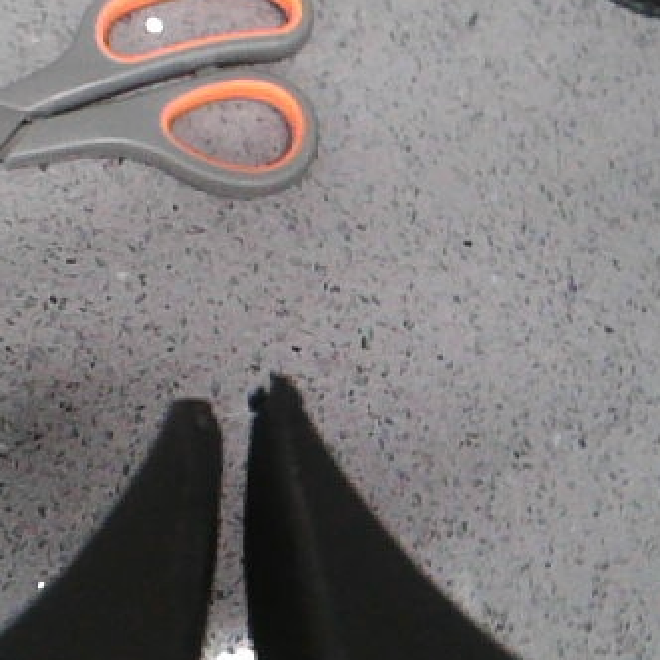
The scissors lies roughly 19.5 cm from the fingertips.
